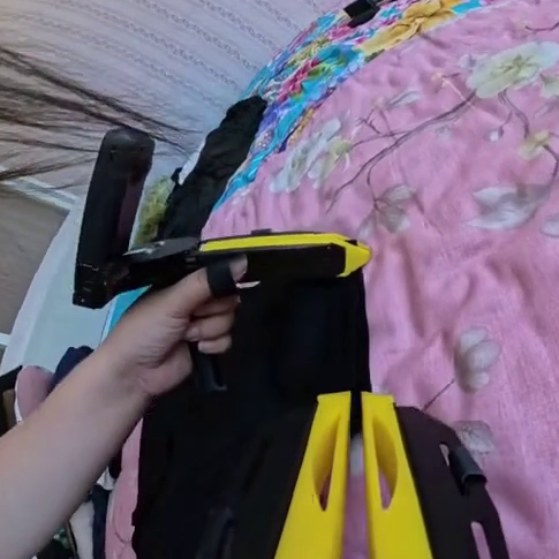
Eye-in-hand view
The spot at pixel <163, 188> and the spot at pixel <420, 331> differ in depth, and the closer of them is the spot at pixel <420, 331>.
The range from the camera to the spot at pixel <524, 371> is 125 millimeters.
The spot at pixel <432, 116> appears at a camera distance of 293 millimeters.
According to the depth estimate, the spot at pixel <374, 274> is 255 millimeters from the camera.
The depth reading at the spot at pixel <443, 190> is 236 millimeters.
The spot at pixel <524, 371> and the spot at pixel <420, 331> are 78 millimeters apart.
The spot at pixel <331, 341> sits 251 millimeters from the camera.
